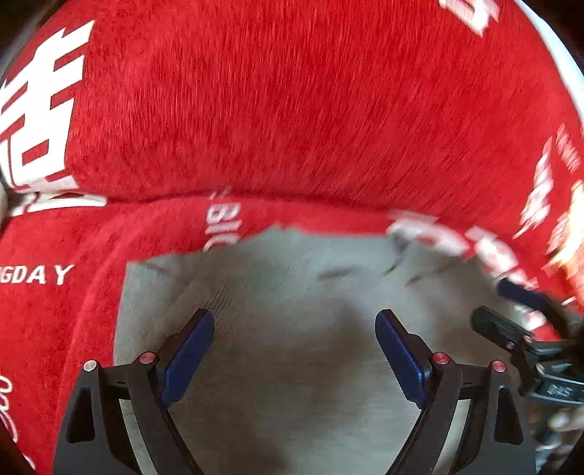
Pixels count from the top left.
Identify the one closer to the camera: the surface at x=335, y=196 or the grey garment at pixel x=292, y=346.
The grey garment at pixel x=292, y=346
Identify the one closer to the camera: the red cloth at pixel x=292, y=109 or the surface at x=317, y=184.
The red cloth at pixel x=292, y=109
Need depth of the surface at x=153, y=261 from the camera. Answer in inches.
About 6.1 in
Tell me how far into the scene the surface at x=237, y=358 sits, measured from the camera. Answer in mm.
About 126 mm
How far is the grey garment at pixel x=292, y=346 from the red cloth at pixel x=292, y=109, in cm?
About 17.1 cm
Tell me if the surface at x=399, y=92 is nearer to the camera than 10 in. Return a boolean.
True
